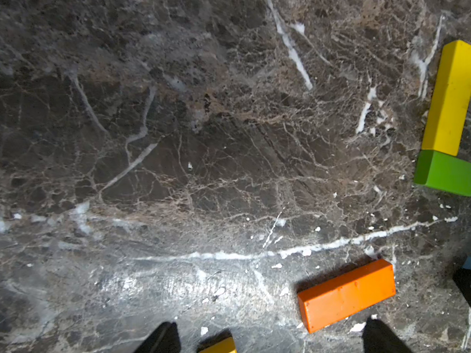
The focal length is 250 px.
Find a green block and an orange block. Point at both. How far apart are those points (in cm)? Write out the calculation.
Green block: at (443, 172), depth ~ 22.7 cm
Orange block: at (361, 287), depth ~ 21.7 cm
Offset in the image plane ~ 12.2 cm
Depth offset = 22.7 - 21.7 = 1.0 cm
Straight-line distance = sqrt(offset in the image plane**2 + depth offset**2) = sqrt(12.2**2 + 1.0**2) = 12.2 cm
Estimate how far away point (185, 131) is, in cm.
17.4
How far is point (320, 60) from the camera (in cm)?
19.6
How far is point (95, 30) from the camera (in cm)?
15.2
